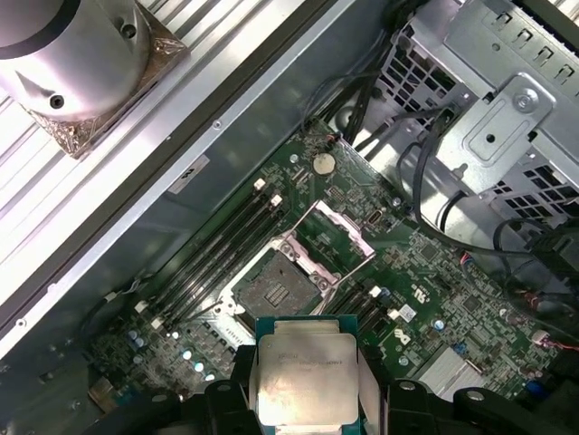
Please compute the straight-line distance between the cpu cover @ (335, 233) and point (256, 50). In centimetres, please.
Roughly 18.2 centimetres in a straight line.
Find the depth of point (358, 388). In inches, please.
Roughly 5.9 inches from the viewpoint.
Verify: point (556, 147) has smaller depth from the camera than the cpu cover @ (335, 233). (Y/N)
Y
